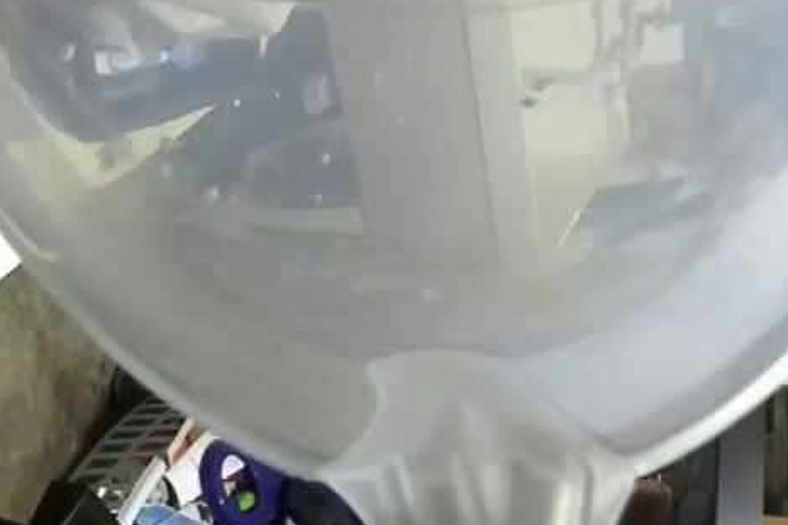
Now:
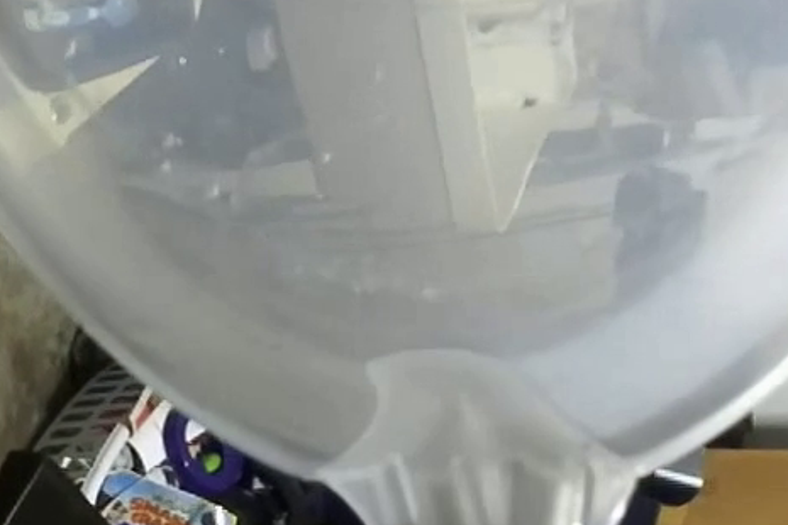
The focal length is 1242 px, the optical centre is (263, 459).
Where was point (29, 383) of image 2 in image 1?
[69, 412]
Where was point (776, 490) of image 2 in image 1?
out of view
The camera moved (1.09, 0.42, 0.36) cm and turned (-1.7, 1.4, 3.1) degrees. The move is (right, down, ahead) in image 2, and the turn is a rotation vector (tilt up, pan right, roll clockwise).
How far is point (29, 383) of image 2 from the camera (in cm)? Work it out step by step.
In image 1: (69, 412)
Lens distortion: small
Without the rotation = (69, 412) rotated by (1.7, -1.4, -3.1) degrees = (34, 386)
Disparity in x = 34 − 29 = 5 px, too small to triangulate
Depth by eye ≈ 218.8 cm
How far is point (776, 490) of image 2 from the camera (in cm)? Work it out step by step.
In image 1: out of view, so can't triangulate
Depth by eye ≈ 196.7 cm
